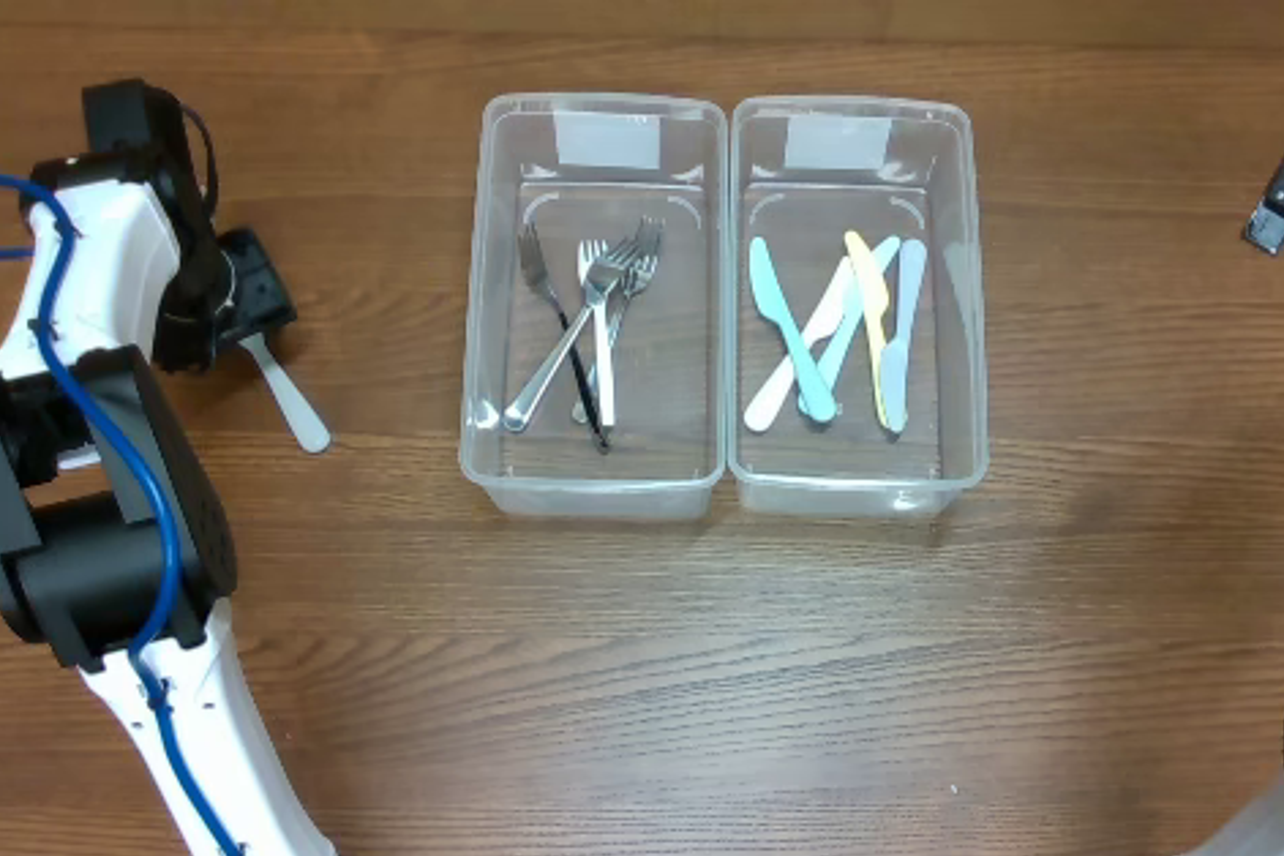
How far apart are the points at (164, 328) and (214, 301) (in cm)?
6.0
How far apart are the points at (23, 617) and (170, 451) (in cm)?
9.9
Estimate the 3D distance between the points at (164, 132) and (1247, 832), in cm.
75.3
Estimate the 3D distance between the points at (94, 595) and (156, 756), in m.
0.094
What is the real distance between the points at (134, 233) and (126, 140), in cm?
14.6
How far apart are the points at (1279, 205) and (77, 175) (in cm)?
64.7
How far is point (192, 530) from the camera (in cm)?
55.9
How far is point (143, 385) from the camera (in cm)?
54.4
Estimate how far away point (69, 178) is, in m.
0.689
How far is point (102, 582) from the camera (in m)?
0.558
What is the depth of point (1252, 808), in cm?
61.5
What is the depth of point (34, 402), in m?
0.557
